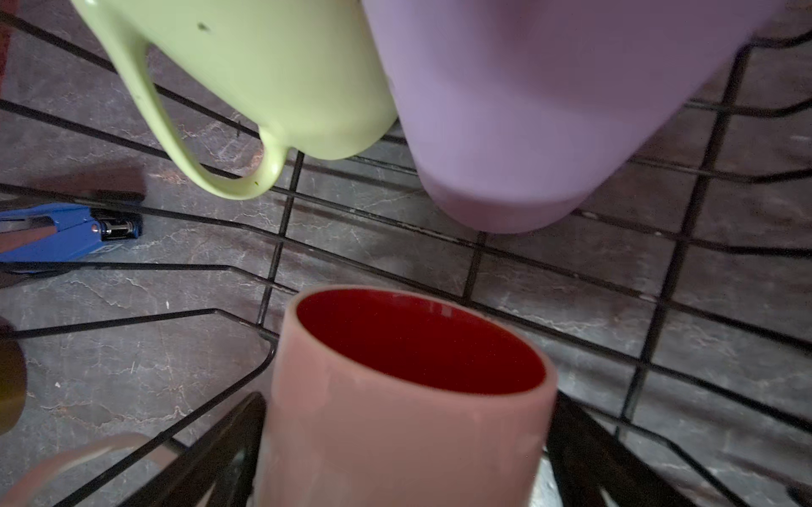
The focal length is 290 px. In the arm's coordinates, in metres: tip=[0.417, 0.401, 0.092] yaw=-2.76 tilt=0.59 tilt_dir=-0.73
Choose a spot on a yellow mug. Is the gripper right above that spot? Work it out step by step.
Yellow mug: pixel (286, 57)
Spot straight below the gripper: (432, 350)
Error right in the image ~ -0.028 m
Error up in the image ~ 0.103 m
Image right, in the arm's axes = (cos(yaw), sin(yaw)) = (cos(-2.76), sin(-2.76)) = (-0.928, -0.372)
Image up, in the arm's axes = (-sin(yaw), cos(yaw)) = (0.372, -0.928)
Move = error right * image right + error up * image up = -0.028 * (-0.928, -0.372) + 0.103 * (0.372, -0.928) = (0.064, -0.085) m
Goal = tip + move = (0.417, 0.401) + (0.064, -0.085) = (0.481, 0.316) m
Length of the move = sqrt(0.064**2 + (-0.085)**2) = 0.106 m
Lined up (within 0.02 m)? 0.106 >= 0.02, so no
